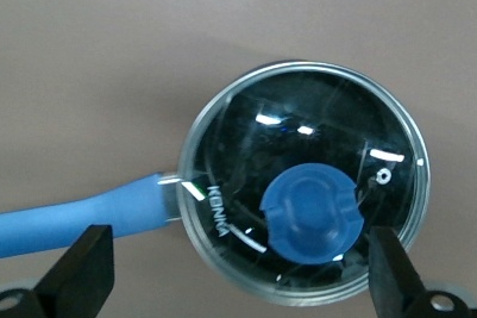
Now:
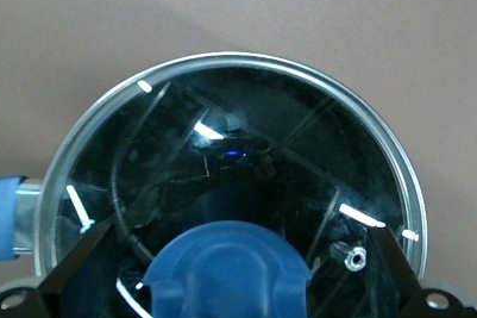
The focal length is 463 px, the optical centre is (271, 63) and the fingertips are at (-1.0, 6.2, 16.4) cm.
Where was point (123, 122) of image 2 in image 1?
[216, 121]
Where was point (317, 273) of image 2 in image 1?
[364, 200]
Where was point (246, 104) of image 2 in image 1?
[293, 95]
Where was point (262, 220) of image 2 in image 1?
[320, 161]
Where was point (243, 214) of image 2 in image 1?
[308, 160]
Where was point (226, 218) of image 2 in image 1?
[299, 163]
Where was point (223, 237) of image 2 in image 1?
[301, 174]
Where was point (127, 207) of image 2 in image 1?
[228, 181]
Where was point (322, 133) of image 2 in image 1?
[346, 103]
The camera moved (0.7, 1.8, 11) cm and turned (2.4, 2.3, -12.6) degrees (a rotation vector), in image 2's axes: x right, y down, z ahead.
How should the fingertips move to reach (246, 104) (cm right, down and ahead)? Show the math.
In image 1: (293, 95)
Lens distortion: small
With the camera's turn undone = (293, 95) rotated by (-2.4, -2.3, 12.6) degrees = (265, 116)
Parallax in x = 265 − 246 = 19 px
Pixels from centre = 265 − 271 = -6 px
Depth = (focal length × move right − pixels from centre × move ahead) / parallax = (463 × 0.7 − (-6) × 11) / 19 = (324.1 − (-66)) / 19 = 390.1 / 19 = 20.5 cm
Right of the camera = (x − centre x) × depth / focal length = (246 − 271) × 20.5 / 463 = -1.1 cm
Down from the camera = (y − centre y) × depth / focal length = (104 − 63) × 20.5 / 463 = 1.8 cm
From the fingertips = (right, down, depth) − fingertips = (-1.1, 1.8, 20.5) − (-1.0, 6.2, 16.4) = (-0.1, -4.4, 4.1) cm
Between the fingers? no
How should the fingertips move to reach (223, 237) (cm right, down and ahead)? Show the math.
In image 1: (301, 174)
Lens distortion: small
With the camera's turn undone = (301, 174) rotated by (-2.4, -2.3, 12.6) degrees = (255, 196)
Parallax in y = 196 − 237 = -41 px
Pixels from centre = 196 − 63 = 133 px
Depth = (focal length × move down − pixels from centre × move ahead) / parallax = (463 × 1.8 − 133 × 11) / (-41) = (833.4 − 1463) / (-41) = -629.6 / (-41) = 15.4 cm
Right of the camera = (x − centre x) × depth / focal length = (223 − 271) × 15.4 / 463 = -1.6 cm
Down from the camera = (y − centre y) × depth / focal length = (237 − 63) × 15.4 / 463 = 5.8 cm
From the fingertips = (right, down, depth) − fingertips = (-1.6, 5.8, 15.4) − (-1.0, 6.2, 16.4) = (-0.6, -0.4, -1.0) cm
Between the fingers? yes
